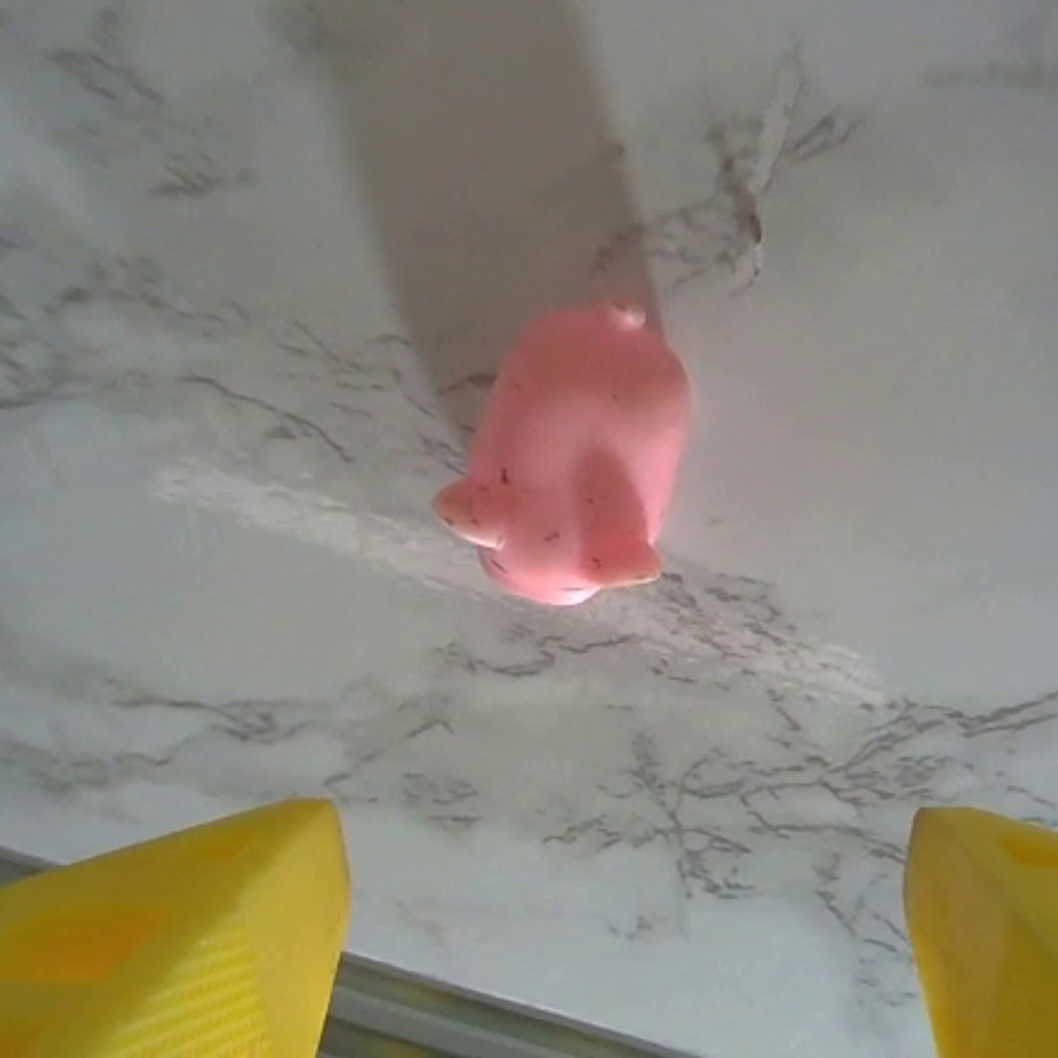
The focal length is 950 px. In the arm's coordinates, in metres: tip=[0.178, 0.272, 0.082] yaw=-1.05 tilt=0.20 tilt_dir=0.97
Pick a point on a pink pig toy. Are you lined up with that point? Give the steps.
Pink pig toy: pixel (560, 502)
Spot straight below the gripper: (666, 596)
Offset right in the image ~ -0.013 m
Offset up in the image ~ 0.024 m
Image right, in the arm's axes = (cos(yaw), sin(yaw)) = (cos(-1.05), sin(-1.05)) = (0.498, -0.867)
Image up, in the arm's axes = (-sin(yaw), cos(yaw)) = (0.867, 0.498)
Move = offset right * image right + offset up * image up = -0.013 * (0.498, -0.867) + 0.024 * (0.867, 0.498) = (0.014, 0.023) m
Goal = tip + move = (0.178, 0.272) + (0.014, 0.023) = (0.192, 0.295) m
Distance to move = sqrt(0.014**2 + 0.023**2) = 0.027 m
Lined up (within 0.02 m)? 0.027 >= 0.02, so no
